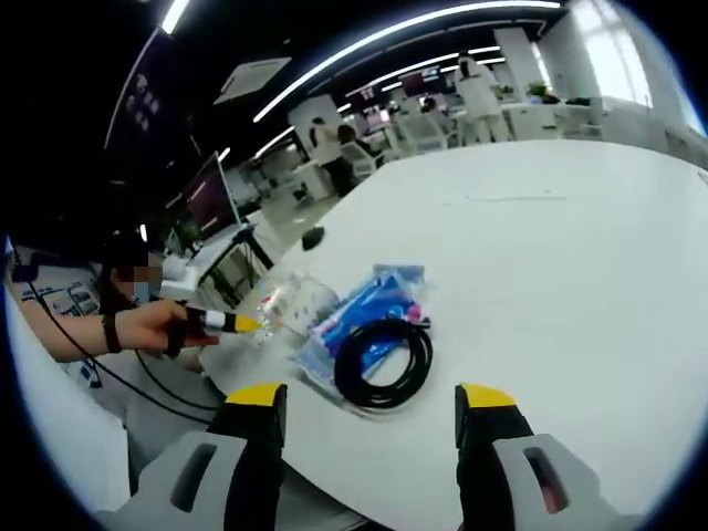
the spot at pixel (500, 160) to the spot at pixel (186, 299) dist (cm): 90
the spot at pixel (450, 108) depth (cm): 247
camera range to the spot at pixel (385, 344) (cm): 27
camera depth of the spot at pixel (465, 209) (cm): 46
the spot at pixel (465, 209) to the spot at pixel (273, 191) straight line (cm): 486
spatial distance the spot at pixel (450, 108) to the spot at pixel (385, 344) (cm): 345
